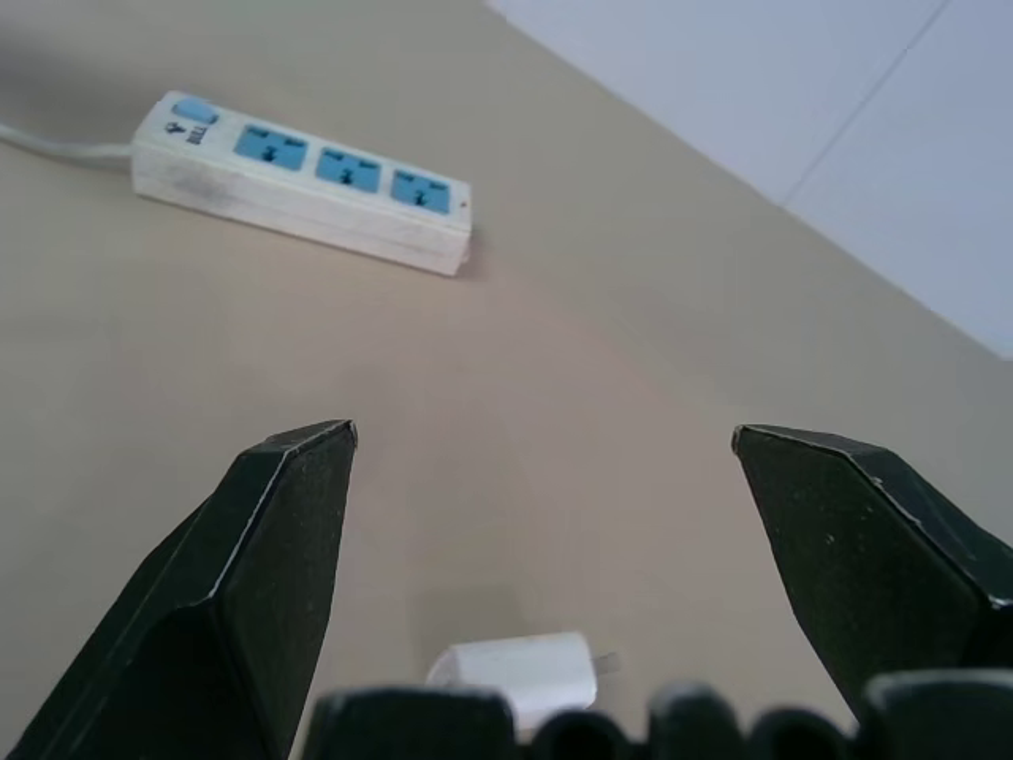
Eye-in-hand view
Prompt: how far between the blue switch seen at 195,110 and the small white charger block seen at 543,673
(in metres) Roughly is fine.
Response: 0.32 m

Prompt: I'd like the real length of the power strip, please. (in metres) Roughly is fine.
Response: 0.17 m

